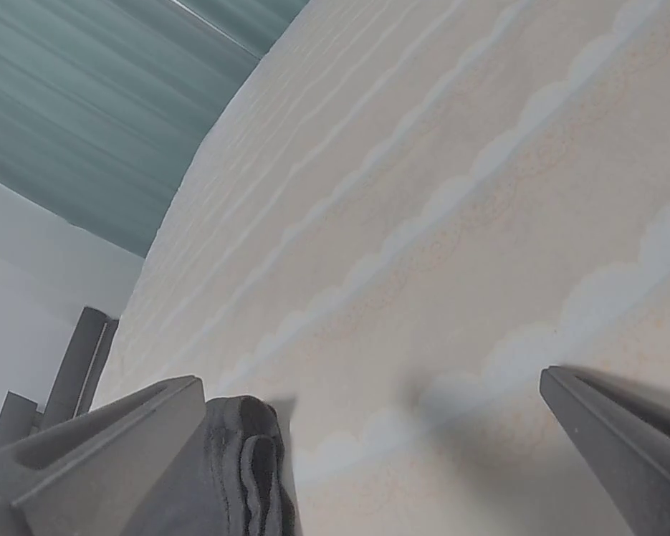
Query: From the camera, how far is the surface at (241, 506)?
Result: Roughly 155 millimetres.
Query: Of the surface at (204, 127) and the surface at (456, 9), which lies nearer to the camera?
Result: The surface at (456, 9).
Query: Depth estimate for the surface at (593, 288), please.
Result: Roughly 90 millimetres.
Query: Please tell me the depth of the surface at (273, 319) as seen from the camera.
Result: Roughly 238 millimetres.
